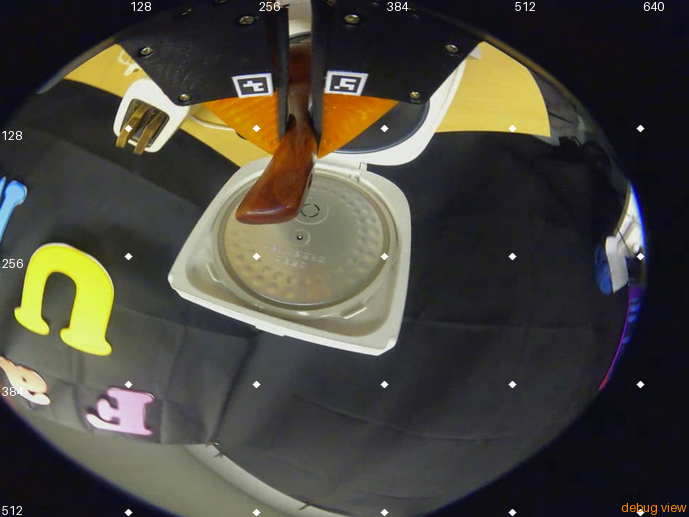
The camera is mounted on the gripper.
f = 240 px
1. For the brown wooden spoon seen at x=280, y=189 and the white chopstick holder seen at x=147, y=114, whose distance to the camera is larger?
white chopstick holder
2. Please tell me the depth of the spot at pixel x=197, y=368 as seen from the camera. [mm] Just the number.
617
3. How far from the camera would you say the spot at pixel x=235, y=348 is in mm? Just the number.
746
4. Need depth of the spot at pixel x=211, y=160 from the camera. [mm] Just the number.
637
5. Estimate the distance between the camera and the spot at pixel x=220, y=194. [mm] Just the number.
227
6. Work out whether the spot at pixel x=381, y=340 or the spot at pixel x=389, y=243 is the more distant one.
spot at pixel x=389, y=243
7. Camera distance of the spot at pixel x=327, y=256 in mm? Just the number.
219
